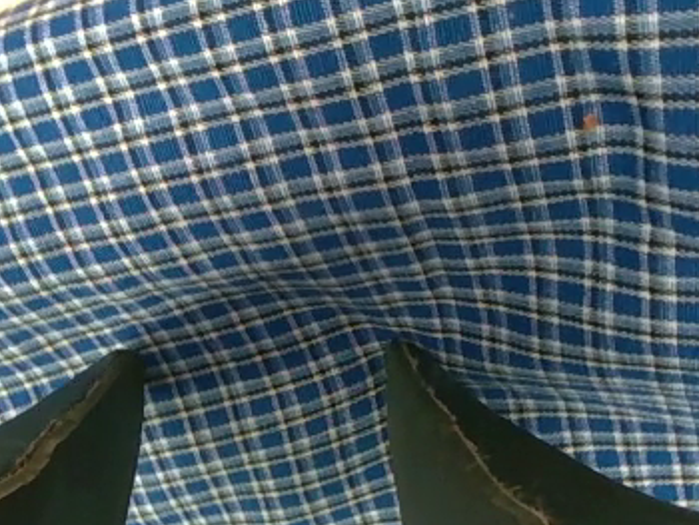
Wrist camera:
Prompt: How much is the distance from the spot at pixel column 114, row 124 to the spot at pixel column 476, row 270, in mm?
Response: 66

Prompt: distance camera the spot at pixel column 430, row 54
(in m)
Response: 0.120

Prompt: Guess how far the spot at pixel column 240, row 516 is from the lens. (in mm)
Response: 161

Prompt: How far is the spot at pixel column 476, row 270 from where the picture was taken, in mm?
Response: 134

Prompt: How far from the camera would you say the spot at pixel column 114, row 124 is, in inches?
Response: 5.2

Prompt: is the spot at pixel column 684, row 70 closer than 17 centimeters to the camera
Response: Yes

